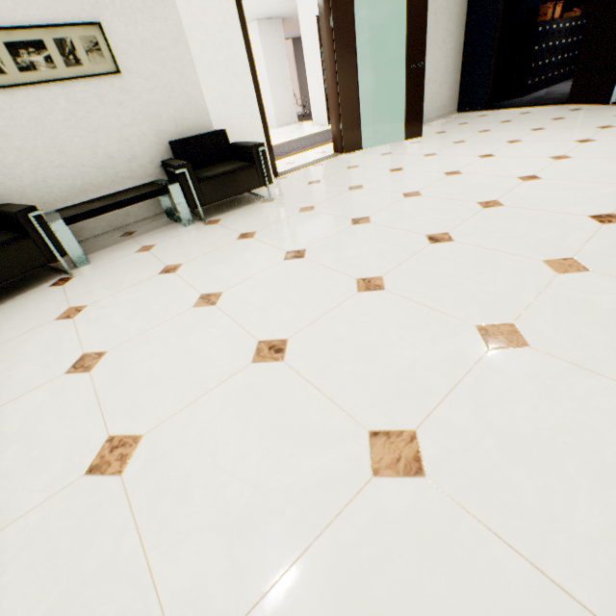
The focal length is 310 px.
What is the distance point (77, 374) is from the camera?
64.5 inches

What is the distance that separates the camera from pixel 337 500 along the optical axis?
937mm

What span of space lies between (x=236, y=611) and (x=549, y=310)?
65.0 inches

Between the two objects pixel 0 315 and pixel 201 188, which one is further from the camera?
pixel 201 188

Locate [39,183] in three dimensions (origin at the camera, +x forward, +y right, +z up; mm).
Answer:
(3074, -2676, 1244)

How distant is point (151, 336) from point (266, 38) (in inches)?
478

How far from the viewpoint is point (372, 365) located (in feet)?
4.43

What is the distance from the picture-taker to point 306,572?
31.9 inches

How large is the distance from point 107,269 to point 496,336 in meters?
3.06

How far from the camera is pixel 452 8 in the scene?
19.0ft

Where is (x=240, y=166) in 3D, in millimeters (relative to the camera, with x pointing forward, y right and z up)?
(3451, -760, 1591)

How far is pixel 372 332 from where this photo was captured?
59.9 inches

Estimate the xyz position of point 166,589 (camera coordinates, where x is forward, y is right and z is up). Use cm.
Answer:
(83, -38, -76)

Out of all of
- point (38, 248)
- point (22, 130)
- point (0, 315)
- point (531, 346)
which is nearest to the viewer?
point (531, 346)

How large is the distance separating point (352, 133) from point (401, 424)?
5.27m

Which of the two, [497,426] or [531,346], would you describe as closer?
[497,426]

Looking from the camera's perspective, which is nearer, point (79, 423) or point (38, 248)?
point (79, 423)

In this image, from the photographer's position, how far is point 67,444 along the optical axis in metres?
1.28

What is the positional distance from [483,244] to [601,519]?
1.62 meters

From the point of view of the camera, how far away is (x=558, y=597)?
70cm

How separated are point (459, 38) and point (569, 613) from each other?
8597 millimetres

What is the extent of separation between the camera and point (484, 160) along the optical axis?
362cm

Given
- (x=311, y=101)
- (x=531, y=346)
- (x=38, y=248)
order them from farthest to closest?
(x=311, y=101)
(x=38, y=248)
(x=531, y=346)
